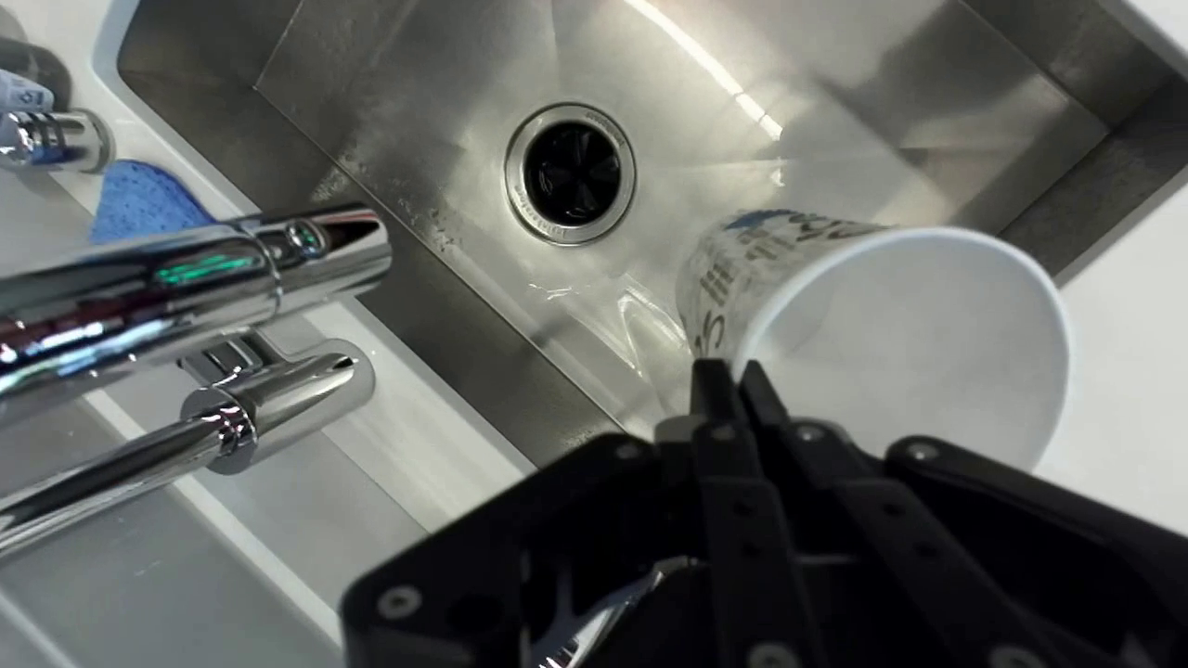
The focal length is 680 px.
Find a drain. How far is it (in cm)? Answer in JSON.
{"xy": [571, 160], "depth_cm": 57.5}
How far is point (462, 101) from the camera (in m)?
0.587
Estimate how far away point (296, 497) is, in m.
0.459
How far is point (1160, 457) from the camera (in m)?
0.362
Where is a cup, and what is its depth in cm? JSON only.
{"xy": [897, 321], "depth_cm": 20.7}
